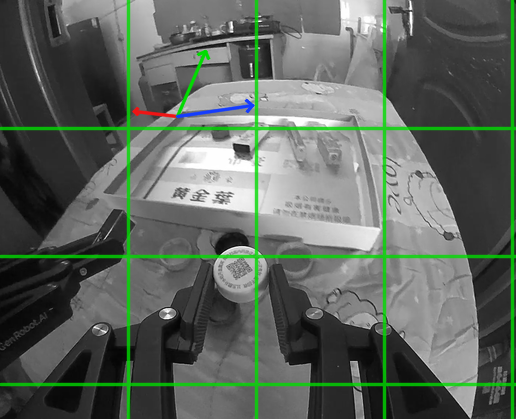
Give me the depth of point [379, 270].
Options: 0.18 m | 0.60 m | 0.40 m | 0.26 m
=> 0.18 m
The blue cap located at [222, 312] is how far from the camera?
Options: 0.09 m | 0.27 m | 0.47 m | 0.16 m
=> 0.16 m
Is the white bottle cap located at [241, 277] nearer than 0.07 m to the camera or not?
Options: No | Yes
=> No
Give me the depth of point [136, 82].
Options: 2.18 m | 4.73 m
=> 2.18 m
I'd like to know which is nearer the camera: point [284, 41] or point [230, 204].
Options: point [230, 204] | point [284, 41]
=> point [230, 204]
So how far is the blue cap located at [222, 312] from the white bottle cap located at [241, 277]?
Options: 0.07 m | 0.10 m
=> 0.07 m
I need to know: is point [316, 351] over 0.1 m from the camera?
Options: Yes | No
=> No
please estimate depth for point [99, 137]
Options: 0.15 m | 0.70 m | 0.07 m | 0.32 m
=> 0.32 m
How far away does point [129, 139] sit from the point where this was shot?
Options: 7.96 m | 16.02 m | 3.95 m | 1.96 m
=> 1.96 m
